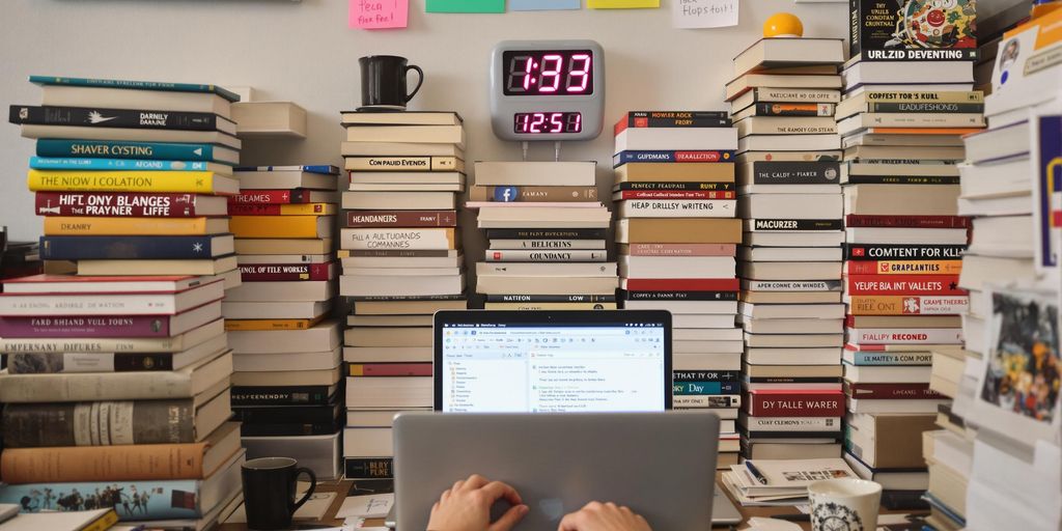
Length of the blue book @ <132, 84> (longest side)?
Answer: Around 0.24 meters
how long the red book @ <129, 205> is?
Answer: Around 0.22 meters
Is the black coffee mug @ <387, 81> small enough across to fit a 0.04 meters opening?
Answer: Nope
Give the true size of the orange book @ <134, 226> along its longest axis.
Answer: Around 0.21 meters
